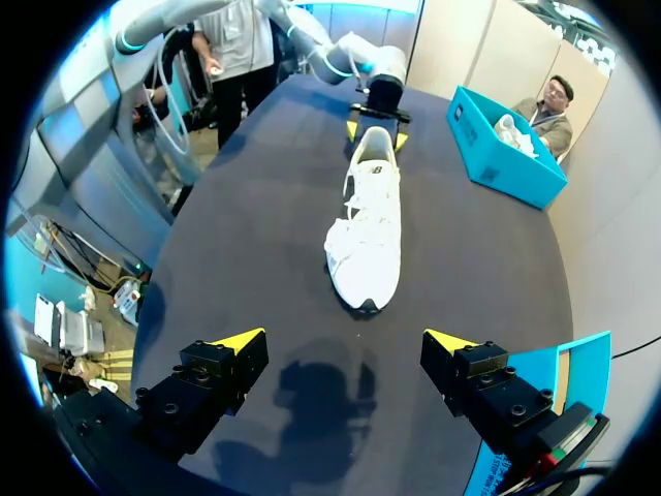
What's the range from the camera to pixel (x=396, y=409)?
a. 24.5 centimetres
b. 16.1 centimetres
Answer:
a
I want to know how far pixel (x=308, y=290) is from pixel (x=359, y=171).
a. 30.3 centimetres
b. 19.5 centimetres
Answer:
b
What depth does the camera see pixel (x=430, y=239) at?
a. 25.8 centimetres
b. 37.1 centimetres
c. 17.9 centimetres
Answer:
b
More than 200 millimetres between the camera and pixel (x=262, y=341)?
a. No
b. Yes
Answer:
a
